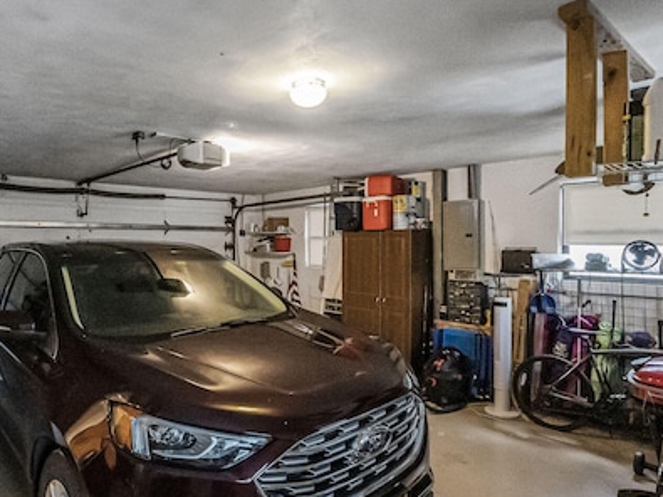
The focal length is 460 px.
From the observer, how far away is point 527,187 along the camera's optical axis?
528 cm

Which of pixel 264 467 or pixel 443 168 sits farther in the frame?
pixel 443 168

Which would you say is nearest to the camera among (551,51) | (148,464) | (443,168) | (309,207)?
(148,464)

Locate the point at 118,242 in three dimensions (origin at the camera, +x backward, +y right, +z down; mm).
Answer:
(-2805, -1386, -38)

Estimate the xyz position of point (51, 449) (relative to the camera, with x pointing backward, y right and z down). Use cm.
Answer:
(-182, -122, 87)

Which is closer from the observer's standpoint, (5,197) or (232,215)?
(5,197)

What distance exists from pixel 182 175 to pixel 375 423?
431cm

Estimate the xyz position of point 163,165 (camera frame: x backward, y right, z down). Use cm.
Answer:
(-429, -164, -81)

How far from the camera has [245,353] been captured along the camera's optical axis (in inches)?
76.7

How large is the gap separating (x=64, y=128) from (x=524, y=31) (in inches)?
112

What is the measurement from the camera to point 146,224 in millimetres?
6291

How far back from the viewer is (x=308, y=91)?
236cm

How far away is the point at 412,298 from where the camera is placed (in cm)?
556

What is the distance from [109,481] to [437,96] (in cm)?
255

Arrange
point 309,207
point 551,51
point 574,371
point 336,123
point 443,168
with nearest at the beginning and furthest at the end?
point 551,51 → point 336,123 → point 574,371 → point 443,168 → point 309,207

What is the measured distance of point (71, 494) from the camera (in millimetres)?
1615

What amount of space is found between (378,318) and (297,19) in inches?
176

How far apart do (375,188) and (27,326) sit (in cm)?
441

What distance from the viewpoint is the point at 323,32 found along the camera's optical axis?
1876 millimetres

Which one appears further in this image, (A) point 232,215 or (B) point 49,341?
(A) point 232,215

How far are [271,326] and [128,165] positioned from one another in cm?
304

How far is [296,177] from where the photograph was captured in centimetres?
592

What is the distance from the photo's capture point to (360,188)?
6.29 m
